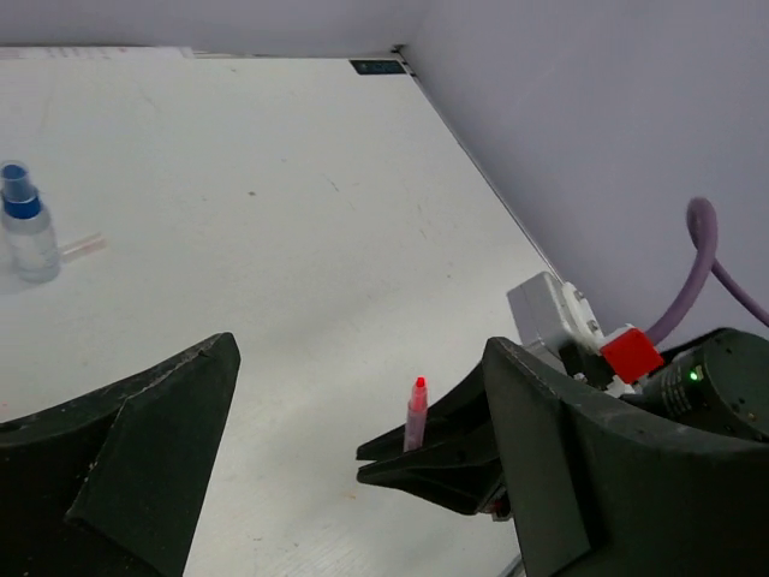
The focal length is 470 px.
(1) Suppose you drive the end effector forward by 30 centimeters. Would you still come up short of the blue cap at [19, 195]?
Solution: No.
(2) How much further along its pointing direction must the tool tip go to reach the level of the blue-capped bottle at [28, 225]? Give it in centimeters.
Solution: 17.0 centimeters.
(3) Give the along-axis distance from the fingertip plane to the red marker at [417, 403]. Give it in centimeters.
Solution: Roughly 3.6 centimeters ahead of the tips.
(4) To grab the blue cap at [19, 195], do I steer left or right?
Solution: Left, I think.
